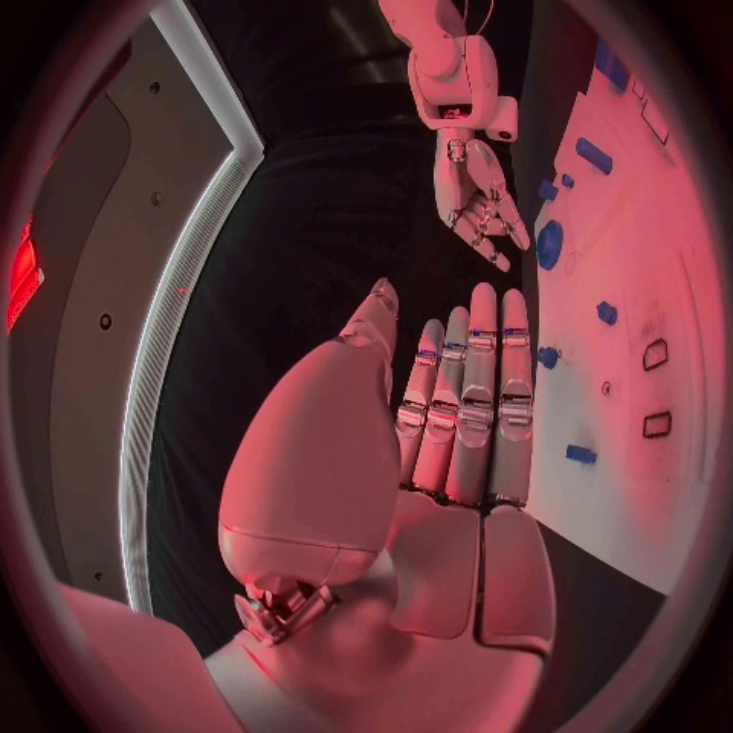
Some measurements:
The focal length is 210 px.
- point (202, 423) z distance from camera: 73.9 centimeters.
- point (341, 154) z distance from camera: 87.2 centimeters.
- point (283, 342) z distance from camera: 71.2 centimeters.
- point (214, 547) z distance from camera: 60.5 centimeters.
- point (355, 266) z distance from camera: 70.6 centimeters.
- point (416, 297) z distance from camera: 63.3 centimeters.
